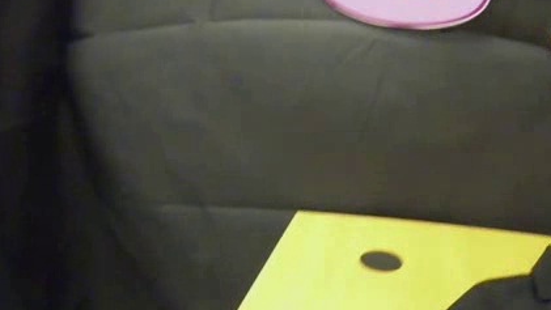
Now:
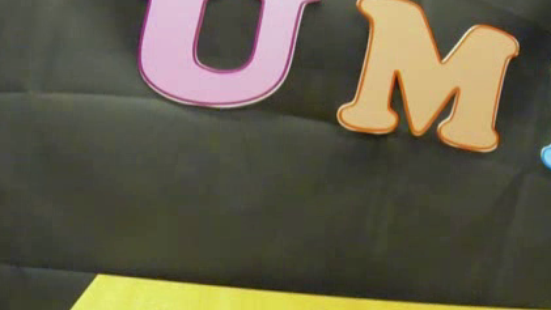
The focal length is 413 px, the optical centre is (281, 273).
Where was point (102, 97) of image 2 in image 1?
[285, 22]
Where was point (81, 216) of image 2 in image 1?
[277, 150]
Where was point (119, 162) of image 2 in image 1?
[318, 90]
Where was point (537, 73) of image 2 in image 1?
out of view
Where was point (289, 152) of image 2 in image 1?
[504, 78]
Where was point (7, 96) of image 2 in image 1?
[171, 28]
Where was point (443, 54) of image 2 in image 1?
out of view
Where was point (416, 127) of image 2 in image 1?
out of view
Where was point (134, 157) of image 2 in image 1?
[334, 83]
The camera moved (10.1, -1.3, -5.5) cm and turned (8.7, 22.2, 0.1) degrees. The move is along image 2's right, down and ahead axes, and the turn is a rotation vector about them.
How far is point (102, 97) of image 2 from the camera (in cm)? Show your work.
In image 1: (285, 22)
Lens distortion: too large to triangulate
Depth ≈ 58.2 cm
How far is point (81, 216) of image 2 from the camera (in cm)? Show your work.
In image 1: (277, 150)
Lens distortion: too large to triangulate
Depth ≈ 66.3 cm
